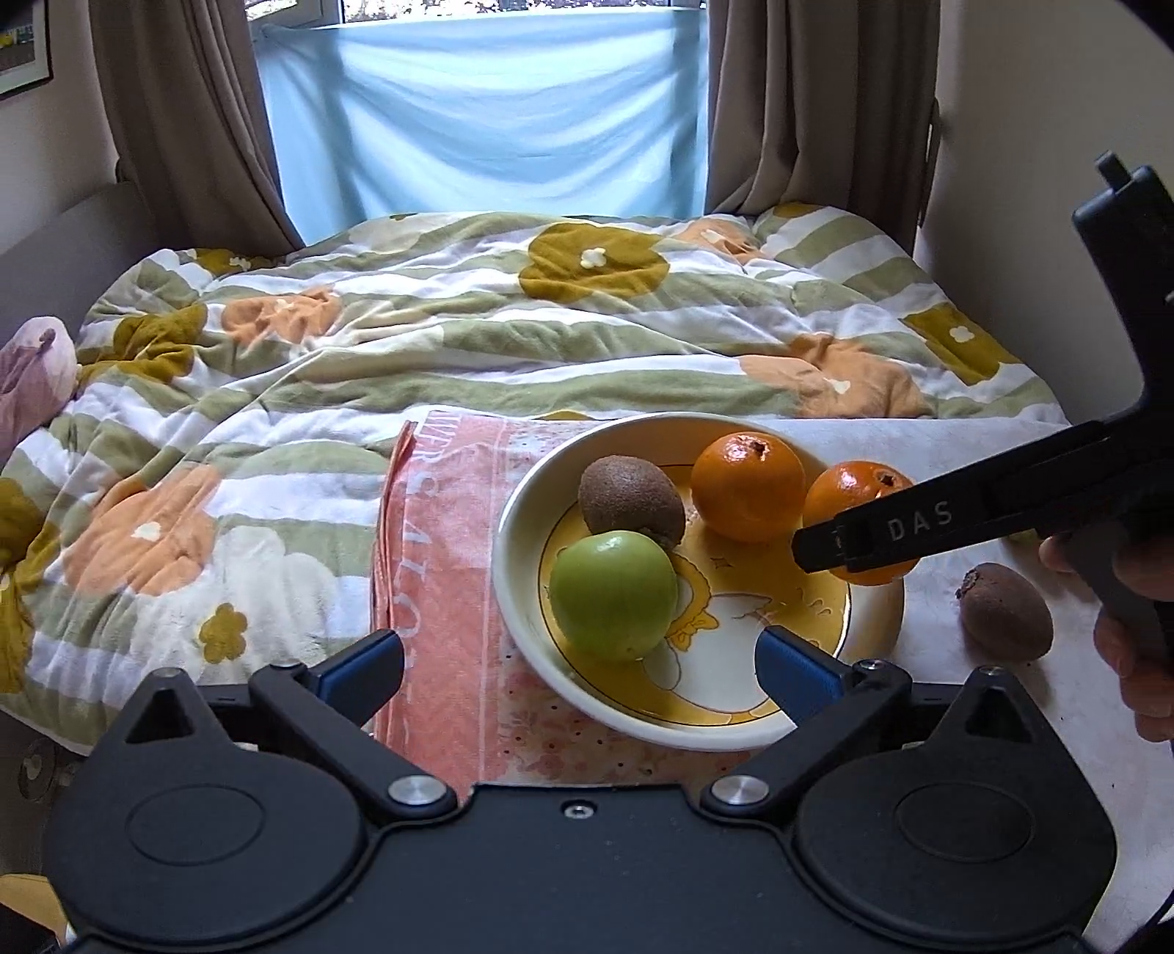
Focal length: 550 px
Given a 6.8 centimetres finger opening, is the green apple narrow enough? True or false? -> True.
To reach the kiwi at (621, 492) in this image, which way should the white bowl at (695, 693) go vertically? -> up
Going from the green apple at (613, 584) to the kiwi at (621, 492), what are the camera-frame left/right, up/down and forward/back distances? Give it in cm. Count left and up and forward as positive. -> (-0.7, 3.8, 4.3)
